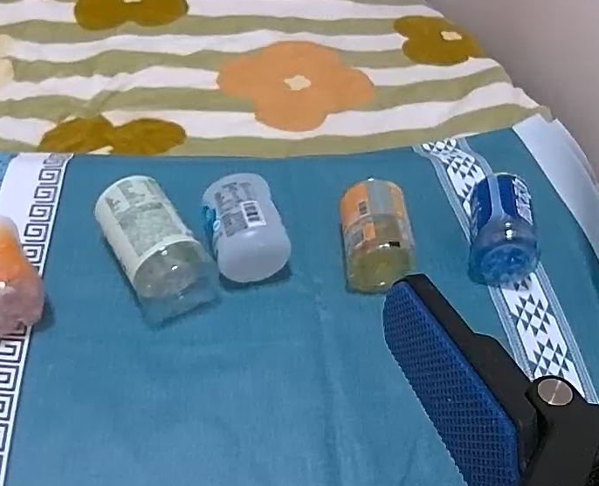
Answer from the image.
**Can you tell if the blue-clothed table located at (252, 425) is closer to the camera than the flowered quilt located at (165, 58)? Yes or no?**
Yes.

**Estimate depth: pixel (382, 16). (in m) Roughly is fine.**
Approx. 1.21 m.

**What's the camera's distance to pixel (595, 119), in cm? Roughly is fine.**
Approx. 102 cm.

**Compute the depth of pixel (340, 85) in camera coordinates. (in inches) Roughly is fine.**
Approx. 39 in.

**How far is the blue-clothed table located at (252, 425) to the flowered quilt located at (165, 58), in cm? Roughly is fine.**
Approx. 80 cm.

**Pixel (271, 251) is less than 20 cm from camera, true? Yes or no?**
No.

